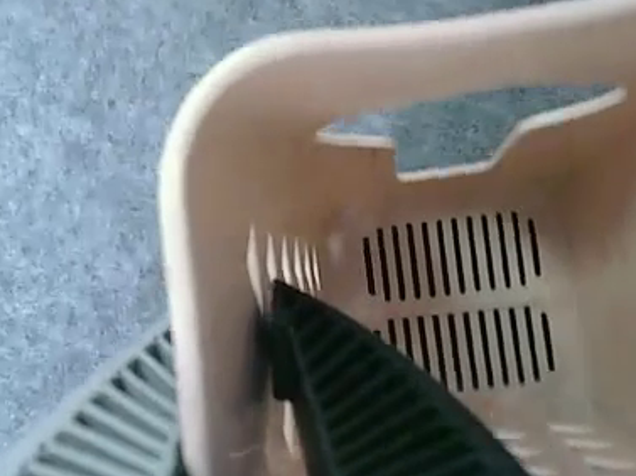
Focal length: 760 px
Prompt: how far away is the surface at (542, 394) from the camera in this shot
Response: 246 mm.

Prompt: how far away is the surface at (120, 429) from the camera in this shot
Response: 98 mm.

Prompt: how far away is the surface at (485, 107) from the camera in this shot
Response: 244 mm.

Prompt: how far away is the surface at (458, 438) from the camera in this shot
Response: 94 mm.

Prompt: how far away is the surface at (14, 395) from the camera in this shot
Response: 269 mm.

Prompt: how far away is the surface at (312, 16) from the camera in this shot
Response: 249 mm.

